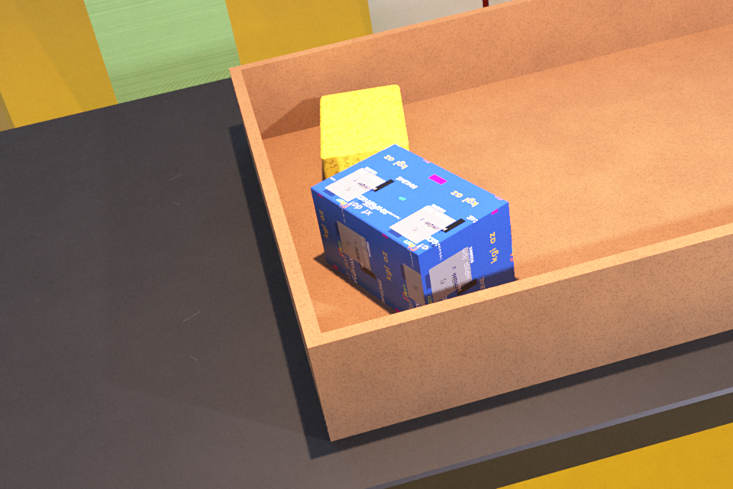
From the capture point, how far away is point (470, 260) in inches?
25.50

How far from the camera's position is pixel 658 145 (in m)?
0.800

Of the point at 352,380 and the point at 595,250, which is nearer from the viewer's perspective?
the point at 352,380

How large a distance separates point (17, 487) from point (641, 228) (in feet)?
1.494

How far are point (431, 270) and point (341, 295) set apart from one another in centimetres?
9.7

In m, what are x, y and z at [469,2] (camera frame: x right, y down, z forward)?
(0.193, -0.450, 1.841)

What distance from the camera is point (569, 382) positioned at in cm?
60.3

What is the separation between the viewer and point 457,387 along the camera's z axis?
1.945ft

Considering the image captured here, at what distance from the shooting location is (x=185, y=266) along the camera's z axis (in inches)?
30.24

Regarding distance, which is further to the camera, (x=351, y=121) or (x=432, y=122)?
(x=432, y=122)

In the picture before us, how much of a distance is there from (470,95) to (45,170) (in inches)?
16.01

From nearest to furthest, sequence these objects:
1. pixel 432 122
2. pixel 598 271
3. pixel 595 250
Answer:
pixel 598 271, pixel 595 250, pixel 432 122

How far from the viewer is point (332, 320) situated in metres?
0.682

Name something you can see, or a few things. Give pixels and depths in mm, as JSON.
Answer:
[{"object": "box", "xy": [413, 230], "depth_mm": 636}]

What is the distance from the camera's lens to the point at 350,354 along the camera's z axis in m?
0.560

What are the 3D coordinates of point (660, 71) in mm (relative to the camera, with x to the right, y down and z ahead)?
(268, -158, 902)

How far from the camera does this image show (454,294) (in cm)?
65.1

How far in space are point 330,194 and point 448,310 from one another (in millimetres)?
164
